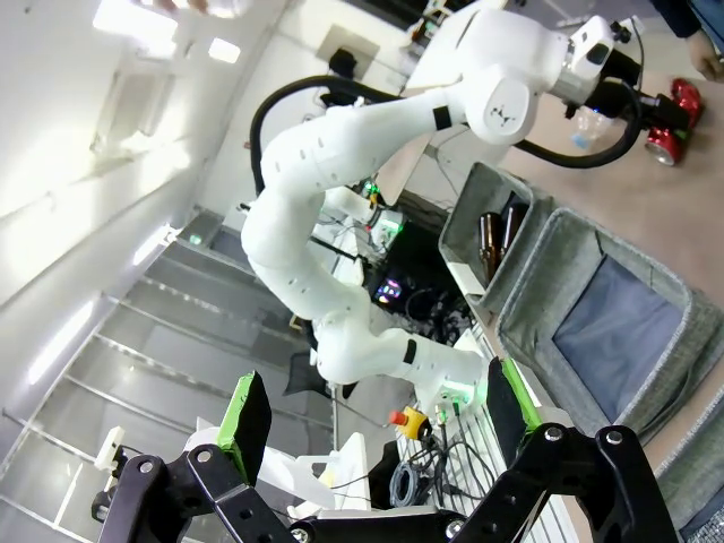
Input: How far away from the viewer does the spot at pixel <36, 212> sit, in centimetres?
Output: I'd estimate 204.6 centimetres.
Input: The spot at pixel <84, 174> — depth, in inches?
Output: 98.1 inches, roughly.
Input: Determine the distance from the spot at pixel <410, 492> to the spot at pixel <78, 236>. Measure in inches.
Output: That's roughly 124.9 inches.
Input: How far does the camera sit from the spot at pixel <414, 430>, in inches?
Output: I'd estimate 38.5 inches.
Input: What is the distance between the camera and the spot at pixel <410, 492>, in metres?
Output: Its depth is about 0.850 metres.
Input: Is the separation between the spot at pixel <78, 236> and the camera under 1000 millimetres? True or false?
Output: False.
